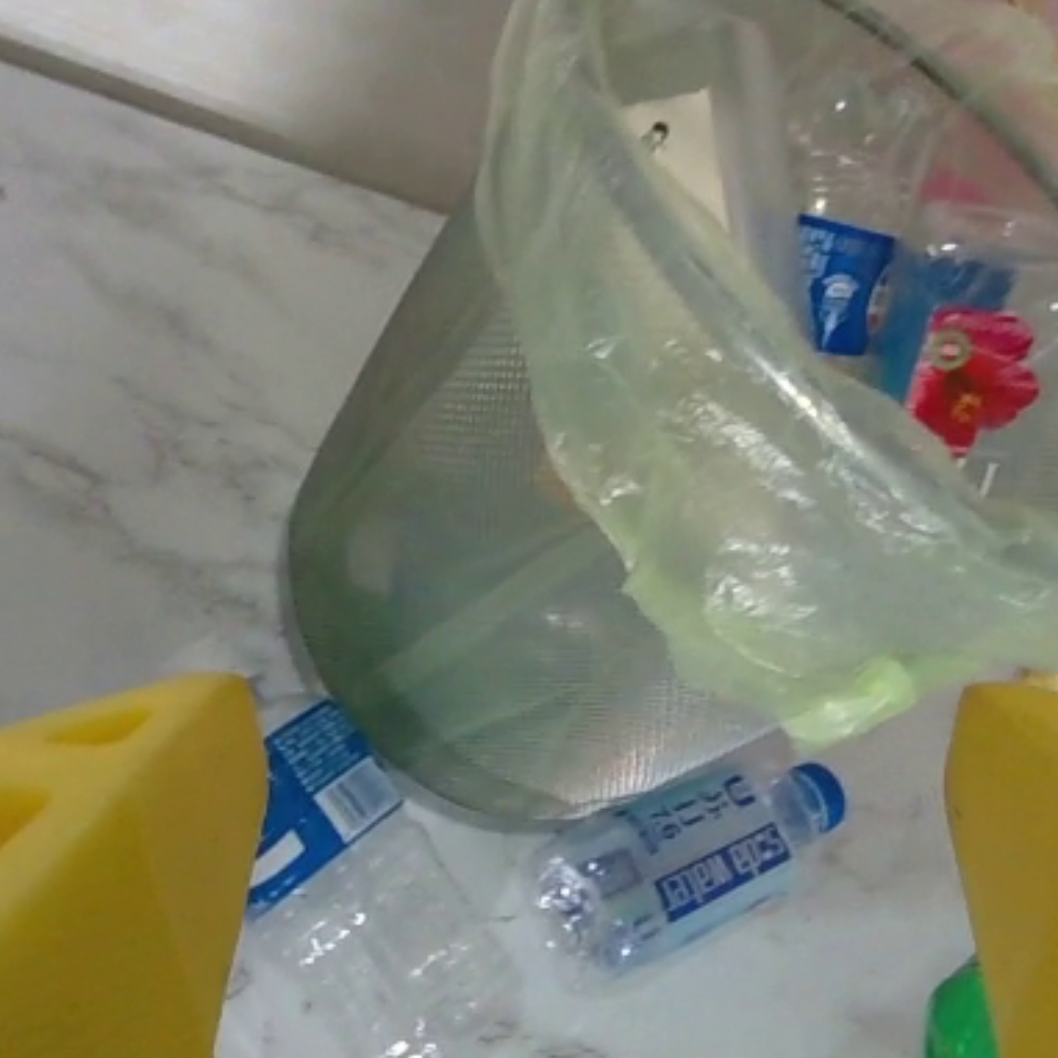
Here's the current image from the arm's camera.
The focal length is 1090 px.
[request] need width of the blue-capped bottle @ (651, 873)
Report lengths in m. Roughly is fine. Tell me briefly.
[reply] The breadth of the blue-capped bottle @ (651, 873) is about 0.05 m.
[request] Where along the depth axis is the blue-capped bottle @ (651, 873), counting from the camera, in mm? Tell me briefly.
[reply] The z-distance from the camera to the blue-capped bottle @ (651, 873) is 412 mm.
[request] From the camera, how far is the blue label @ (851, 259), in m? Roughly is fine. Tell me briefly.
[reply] The blue label @ (851, 259) appears at a camera distance of 0.35 m.
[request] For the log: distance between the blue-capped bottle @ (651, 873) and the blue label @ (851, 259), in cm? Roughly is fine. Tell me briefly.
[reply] Taking depth into account, the blue-capped bottle @ (651, 873) and the blue label @ (851, 259) are 24 cm apart.
